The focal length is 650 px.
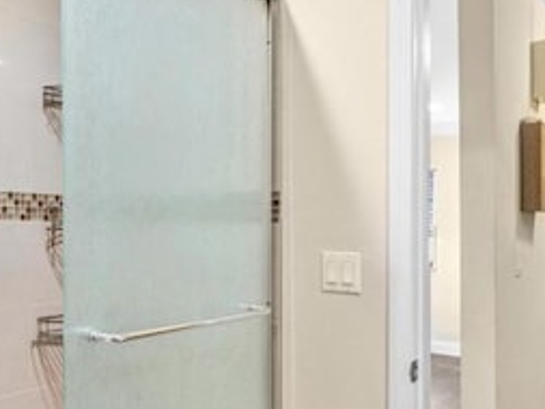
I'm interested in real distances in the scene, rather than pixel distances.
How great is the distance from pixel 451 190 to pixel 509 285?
472cm

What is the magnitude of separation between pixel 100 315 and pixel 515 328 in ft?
6.51

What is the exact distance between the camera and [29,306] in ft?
7.06

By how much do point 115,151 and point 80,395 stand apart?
54cm

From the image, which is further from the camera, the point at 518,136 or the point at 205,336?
the point at 518,136

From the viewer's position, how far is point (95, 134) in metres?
1.35

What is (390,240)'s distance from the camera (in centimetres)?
180

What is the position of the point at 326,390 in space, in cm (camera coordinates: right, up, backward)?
(15, -54, -190)

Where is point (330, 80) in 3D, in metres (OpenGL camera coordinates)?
(0.15, 0.35, -1.93)

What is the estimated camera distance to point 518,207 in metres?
2.84

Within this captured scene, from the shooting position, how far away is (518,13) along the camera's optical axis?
2964 millimetres

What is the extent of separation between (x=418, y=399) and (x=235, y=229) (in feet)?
2.20

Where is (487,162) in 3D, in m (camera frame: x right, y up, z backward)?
(0.76, 0.15, -2.52)

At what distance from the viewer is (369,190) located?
1.85 meters

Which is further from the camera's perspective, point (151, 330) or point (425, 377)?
point (425, 377)

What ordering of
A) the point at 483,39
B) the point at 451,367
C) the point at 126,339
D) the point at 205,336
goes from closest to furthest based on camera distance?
the point at 126,339 → the point at 205,336 → the point at 483,39 → the point at 451,367

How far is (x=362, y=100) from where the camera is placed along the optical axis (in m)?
1.87

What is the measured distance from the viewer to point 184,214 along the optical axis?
163 centimetres

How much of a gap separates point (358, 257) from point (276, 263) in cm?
27

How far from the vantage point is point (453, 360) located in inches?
271

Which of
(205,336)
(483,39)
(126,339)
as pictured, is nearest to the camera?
(126,339)

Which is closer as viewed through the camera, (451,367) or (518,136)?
(518,136)

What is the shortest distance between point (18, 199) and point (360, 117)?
3.85 ft
